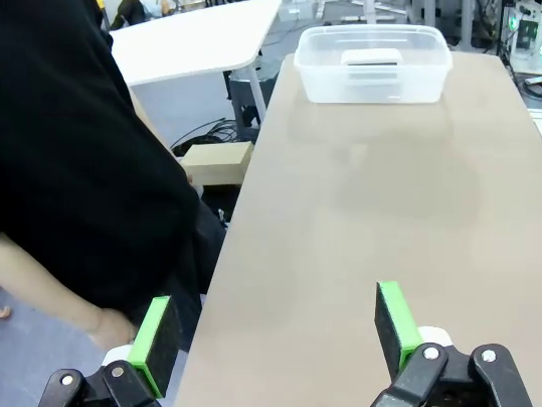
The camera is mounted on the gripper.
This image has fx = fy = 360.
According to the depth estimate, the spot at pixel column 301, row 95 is 80.7 centimetres from the camera.
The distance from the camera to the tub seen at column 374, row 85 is 69.2 centimetres.
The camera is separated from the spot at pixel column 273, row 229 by 58.0 centimetres.
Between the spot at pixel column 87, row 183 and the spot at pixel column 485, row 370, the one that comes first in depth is the spot at pixel column 485, row 370.
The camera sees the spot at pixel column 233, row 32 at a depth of 113.8 centimetres.
